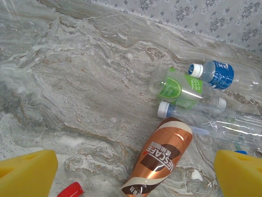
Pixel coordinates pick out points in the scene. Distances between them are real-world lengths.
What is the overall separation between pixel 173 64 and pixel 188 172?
9.95 inches

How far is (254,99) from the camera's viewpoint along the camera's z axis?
0.414m

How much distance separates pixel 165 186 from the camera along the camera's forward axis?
26.3cm

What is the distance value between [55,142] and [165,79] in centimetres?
22.1

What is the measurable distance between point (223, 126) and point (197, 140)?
5.5 centimetres

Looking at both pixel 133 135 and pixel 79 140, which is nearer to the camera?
pixel 79 140

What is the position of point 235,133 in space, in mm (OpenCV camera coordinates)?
(188, 63, 291)

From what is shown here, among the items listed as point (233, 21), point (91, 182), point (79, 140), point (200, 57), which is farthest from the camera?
point (233, 21)

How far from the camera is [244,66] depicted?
0.477 m

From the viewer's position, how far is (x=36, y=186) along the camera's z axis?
0.250ft

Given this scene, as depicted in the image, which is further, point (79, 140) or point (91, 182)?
point (79, 140)

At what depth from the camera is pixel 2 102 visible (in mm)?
271

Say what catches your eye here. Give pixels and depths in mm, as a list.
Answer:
- copper-brown coffee bottle [161,162]: 225 mm
- blue-label bottle [218,74]: 348 mm

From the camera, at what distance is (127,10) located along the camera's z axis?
0.487 m

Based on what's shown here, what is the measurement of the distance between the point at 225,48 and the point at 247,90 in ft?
0.616

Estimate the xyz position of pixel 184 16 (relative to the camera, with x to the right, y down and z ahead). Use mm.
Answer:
(158, -251, 491)

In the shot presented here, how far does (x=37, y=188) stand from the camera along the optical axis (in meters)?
0.077

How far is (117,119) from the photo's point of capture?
11.95 inches
